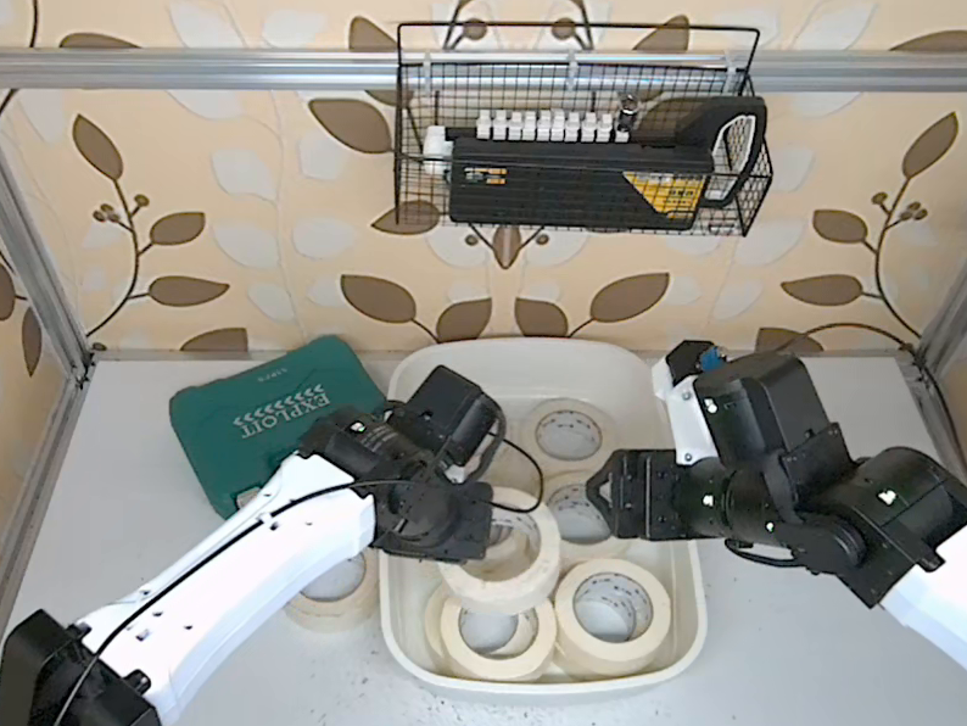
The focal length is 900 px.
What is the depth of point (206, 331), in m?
1.245
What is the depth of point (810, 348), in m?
1.260
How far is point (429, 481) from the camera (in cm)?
59.6
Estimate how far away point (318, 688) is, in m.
0.925
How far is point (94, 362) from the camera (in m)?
1.256
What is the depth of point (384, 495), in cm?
56.7
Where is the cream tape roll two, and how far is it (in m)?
(611, 659), 0.880 m
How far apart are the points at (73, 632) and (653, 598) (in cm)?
60.4
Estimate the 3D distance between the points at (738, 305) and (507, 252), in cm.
32.7
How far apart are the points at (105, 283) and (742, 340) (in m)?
0.866
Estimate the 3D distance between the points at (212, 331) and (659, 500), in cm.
79.0
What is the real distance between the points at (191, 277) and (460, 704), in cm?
64.3
